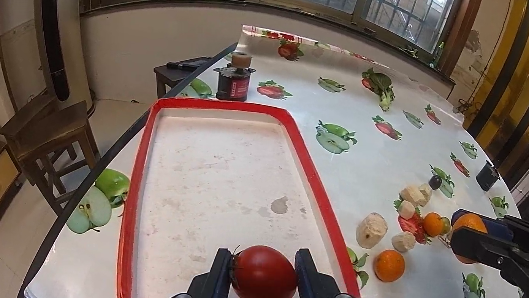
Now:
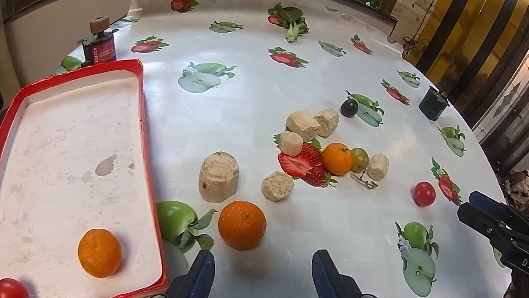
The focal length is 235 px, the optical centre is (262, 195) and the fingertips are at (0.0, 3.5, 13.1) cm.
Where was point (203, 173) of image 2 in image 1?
[367, 227]
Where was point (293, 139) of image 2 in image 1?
[409, 207]
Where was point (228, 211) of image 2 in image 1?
[386, 256]
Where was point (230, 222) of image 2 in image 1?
[389, 263]
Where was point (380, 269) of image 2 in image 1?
out of view
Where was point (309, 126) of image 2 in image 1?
[419, 198]
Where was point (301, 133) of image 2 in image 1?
[413, 203]
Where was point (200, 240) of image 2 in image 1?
[360, 274]
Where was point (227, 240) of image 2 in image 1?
[381, 276]
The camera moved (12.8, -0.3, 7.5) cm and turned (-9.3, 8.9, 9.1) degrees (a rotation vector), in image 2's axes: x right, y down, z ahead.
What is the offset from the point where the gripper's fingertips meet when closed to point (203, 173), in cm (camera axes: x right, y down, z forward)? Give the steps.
Match in image 1: (367, 227)
Lens distortion: too large to triangulate
Estimated depth ≈ 18.4 cm
Right of the camera ≈ -4.8 cm
Down from the camera ≈ -1.8 cm
Offset = (right, down, depth) - fingertips = (-4.8, -1.8, 18.4) - (0.0, 3.5, 13.1) = (-4.8, -5.3, 5.3) cm
Between the fingers? no
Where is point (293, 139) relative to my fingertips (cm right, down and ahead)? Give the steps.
Match in image 1: (409, 207)
Lens distortion: too large to triangulate
Estimated depth ≈ 23.6 cm
Right of the camera ≈ 3.2 cm
Down from the camera ≈ -5.8 cm
Offset = (right, down, depth) - fingertips = (3.2, -5.8, 23.6) - (0.0, 3.5, 13.1) = (3.2, -9.3, 10.5) cm
Between the fingers? no
